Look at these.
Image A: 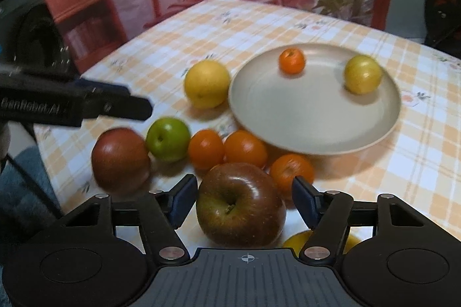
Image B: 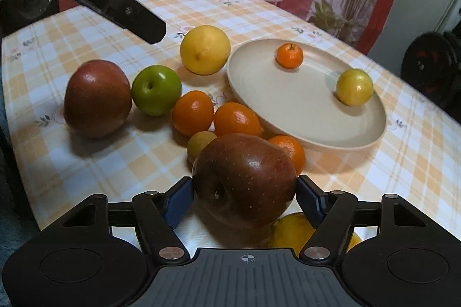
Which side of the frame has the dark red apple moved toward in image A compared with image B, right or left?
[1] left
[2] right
1
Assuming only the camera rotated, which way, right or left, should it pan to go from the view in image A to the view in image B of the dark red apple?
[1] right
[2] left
2
